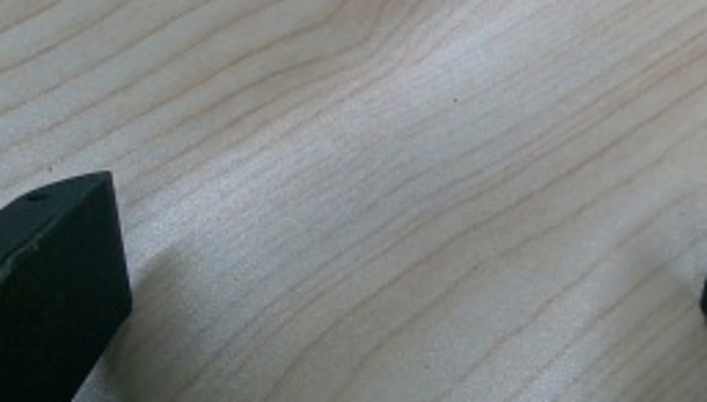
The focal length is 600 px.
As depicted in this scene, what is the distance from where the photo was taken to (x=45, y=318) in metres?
0.064

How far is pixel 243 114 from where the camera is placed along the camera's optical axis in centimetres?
10.0

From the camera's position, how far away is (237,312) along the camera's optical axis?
3.43 inches

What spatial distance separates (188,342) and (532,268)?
0.051 metres

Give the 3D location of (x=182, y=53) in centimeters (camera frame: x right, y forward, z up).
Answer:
(-3.0, 10.5, 2.6)

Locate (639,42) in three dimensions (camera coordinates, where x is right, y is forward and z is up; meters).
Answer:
(0.051, 0.105, 0.028)

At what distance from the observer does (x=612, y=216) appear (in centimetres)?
9.2

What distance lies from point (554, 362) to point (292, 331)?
37mm

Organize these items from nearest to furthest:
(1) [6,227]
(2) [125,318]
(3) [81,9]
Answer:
(1) [6,227] < (2) [125,318] < (3) [81,9]

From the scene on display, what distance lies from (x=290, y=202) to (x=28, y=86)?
0.165ft

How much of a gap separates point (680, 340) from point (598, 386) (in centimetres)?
1.4

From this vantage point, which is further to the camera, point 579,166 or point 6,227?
point 579,166

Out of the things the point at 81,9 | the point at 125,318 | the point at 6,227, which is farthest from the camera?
the point at 81,9

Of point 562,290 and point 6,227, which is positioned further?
point 562,290

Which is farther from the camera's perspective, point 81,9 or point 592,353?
point 81,9

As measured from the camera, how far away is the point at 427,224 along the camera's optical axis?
9.2cm

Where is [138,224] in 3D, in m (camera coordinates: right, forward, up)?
(-0.033, 0.093, -0.004)

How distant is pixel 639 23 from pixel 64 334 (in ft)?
0.343

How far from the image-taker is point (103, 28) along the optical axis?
0.350ft

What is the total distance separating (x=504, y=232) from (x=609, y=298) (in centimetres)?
1.8

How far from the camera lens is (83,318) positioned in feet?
0.232

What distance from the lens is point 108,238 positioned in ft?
0.248

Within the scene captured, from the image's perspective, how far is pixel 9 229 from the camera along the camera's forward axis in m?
0.065
